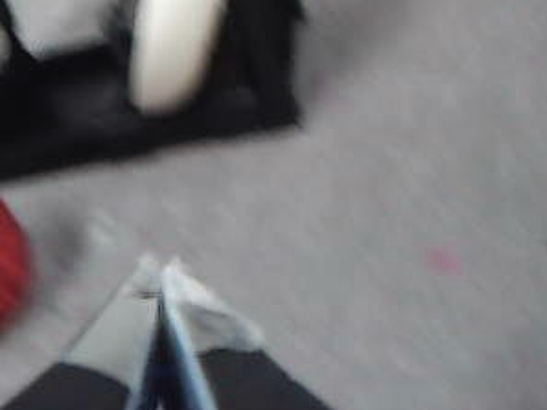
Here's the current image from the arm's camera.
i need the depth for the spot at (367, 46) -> 44.6 centimeters.
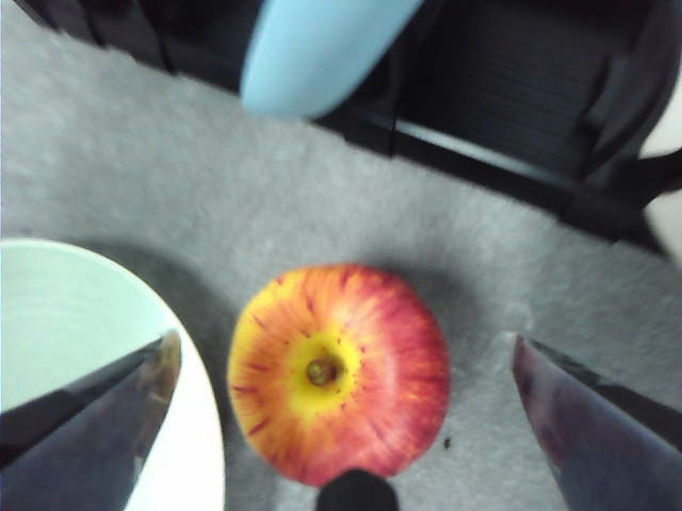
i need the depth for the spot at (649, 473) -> 8.4 centimeters.
